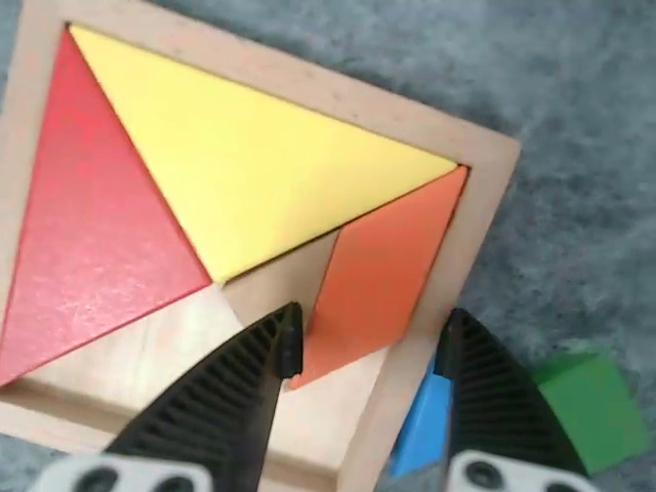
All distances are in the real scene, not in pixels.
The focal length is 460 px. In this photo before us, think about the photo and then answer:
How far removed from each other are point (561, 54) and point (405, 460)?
0.119 m

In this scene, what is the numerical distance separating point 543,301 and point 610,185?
36mm

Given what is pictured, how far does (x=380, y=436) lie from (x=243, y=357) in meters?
0.058

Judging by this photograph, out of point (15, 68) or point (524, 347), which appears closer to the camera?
point (15, 68)

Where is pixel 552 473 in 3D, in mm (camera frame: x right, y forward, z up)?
(36, 73, -37)

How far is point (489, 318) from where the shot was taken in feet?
0.444

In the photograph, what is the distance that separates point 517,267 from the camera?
132 millimetres

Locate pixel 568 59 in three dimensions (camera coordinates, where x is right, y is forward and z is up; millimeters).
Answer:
(62, 118, 46)

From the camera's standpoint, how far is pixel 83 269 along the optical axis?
0.409 ft

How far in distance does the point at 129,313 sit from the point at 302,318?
0.047 metres

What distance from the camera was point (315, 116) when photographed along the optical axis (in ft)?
0.375

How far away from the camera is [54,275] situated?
0.125 meters

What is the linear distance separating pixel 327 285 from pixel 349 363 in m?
0.024

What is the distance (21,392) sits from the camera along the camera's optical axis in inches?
5.41

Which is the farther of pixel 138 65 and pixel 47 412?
pixel 47 412

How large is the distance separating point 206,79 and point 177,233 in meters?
0.039

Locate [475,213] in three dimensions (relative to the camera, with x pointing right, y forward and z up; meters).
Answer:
(0.040, 0.121, 0.007)

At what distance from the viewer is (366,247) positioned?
0.399 ft

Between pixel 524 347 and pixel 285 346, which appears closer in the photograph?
pixel 285 346

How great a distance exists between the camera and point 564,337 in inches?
5.37

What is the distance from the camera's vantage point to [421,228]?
12.1 cm
